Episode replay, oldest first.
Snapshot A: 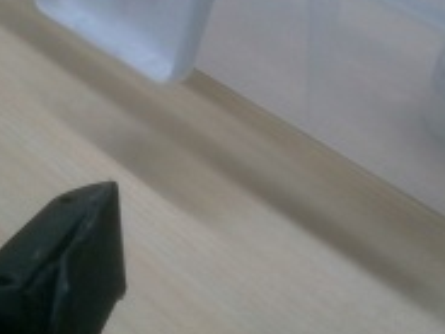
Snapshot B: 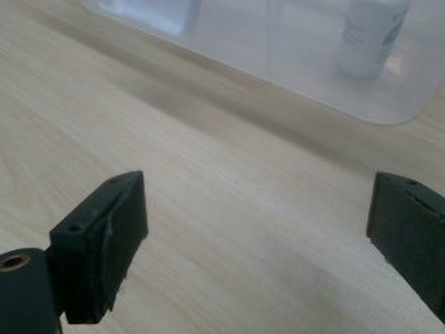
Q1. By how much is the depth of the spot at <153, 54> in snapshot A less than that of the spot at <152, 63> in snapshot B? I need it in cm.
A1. 5.6 centimeters.

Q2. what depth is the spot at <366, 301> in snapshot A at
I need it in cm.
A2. 18.0 centimeters.

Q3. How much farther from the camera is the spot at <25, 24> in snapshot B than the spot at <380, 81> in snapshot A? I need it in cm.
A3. 5.6 centimeters.

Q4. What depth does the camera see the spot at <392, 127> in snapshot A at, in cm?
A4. 21.2 centimeters.

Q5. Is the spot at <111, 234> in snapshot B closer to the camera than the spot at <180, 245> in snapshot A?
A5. Yes.

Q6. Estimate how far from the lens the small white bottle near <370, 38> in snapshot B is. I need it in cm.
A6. 16.7 centimeters.

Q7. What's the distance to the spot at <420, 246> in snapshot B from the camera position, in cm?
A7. 7.6 centimeters.

